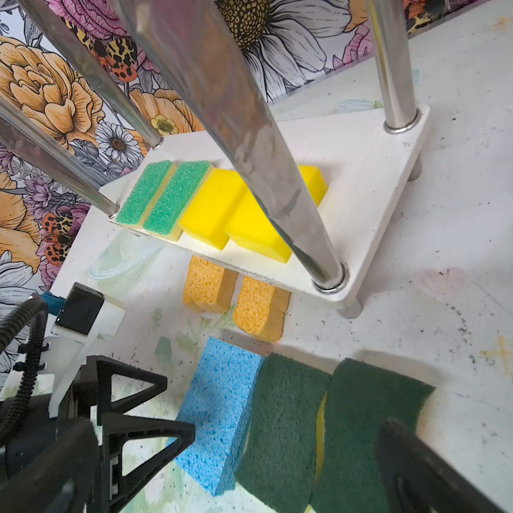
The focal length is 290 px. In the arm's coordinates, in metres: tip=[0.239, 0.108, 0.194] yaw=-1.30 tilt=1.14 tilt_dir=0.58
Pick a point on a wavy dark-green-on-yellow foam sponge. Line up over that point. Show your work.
Wavy dark-green-on-yellow foam sponge: pixel (274, 474)
Where the gripper would land: (357, 454)
Error right in the picture ~ -0.069 m
Error up in the picture ~ -0.011 m
Picture right, in the arm's axes = (cos(yaw), sin(yaw)) = (cos(-1.30), sin(-1.30)) = (0.267, -0.964)
Picture up, in the arm's axes = (-sin(yaw), cos(yaw)) = (0.964, 0.267)
Move = error right * picture right + error up * picture up = -0.069 * (0.267, -0.964) + (-0.011) * (0.964, 0.267) = (-0.029, 0.064) m
New position = tip + move = (0.239, 0.108) + (-0.029, 0.064) = (0.210, 0.172) m
Length of the move = sqrt((-0.029)**2 + 0.064**2) = 0.070 m
Already lined up (within 0.02 m)? 0.070 >= 0.02, so no
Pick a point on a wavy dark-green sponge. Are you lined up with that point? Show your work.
Wavy dark-green sponge: pixel (371, 394)
Where the gripper would land: (357, 454)
Error right in the picture ~ 0.019 m
Error up in the picture ~ 0.037 m
Picture right, in the arm's axes = (cos(yaw), sin(yaw)) = (cos(-1.30), sin(-1.30)) = (0.267, -0.964)
Picture up, in the arm's axes = (-sin(yaw), cos(yaw)) = (0.964, 0.267)
Move = error right * picture right + error up * picture up = 0.019 * (0.267, -0.964) + 0.037 * (0.964, 0.267) = (0.041, -0.008) m
New position = tip + move = (0.239, 0.108) + (0.041, -0.008) = (0.280, 0.100) m
Length of the move = sqrt(0.041**2 + (-0.008)**2) = 0.042 m
Lined up (within 0.02 m)? 0.042 >= 0.02, so no
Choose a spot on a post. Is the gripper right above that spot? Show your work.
Post: pixel (180, 30)
Where the gripper would land: (357, 454)
Error right in the picture ~ 0.021 m (measured in the arm's xy plane; from this camera angle, the point appears left of the landing spot)
Error up in the picture ~ 0.113 m
Picture right, in the arm's axes = (cos(yaw), sin(yaw)) = (cos(-1.30), sin(-1.30)) = (0.267, -0.964)
Picture up, in the arm's axes = (-sin(yaw), cos(yaw)) = (0.964, 0.267)
Move = error right * picture right + error up * picture up = 0.021 * (0.267, -0.964) + 0.113 * (0.964, 0.267) = (0.115, 0.010) m
New position = tip + move = (0.239, 0.108) + (0.115, 0.010) = (0.354, 0.118) m
Length of the move = sqrt(0.115**2 + 0.010**2) = 0.115 m
Lined up (within 0.02 m)? 0.115 >= 0.02, so no
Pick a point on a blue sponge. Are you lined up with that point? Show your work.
Blue sponge: pixel (217, 401)
Where the gripper would land: (357, 454)
Error right in the picture ~ -0.125 m
Error up in the picture ~ 0.047 m
Picture right, in the arm's axes = (cos(yaw), sin(yaw)) = (cos(-1.30), sin(-1.30)) = (0.267, -0.964)
Picture up, in the arm's axes = (-sin(yaw), cos(yaw)) = (0.964, 0.267)
Move = error right * picture right + error up * picture up = -0.125 * (0.267, -0.964) + 0.047 * (0.964, 0.267) = (0.012, 0.133) m
New position = tip + move = (0.239, 0.108) + (0.012, 0.133) = (0.251, 0.241) m
Length of the move = sqrt(0.012**2 + 0.133**2) = 0.134 m
Lined up (within 0.02 m)? 0.134 >= 0.02, so no
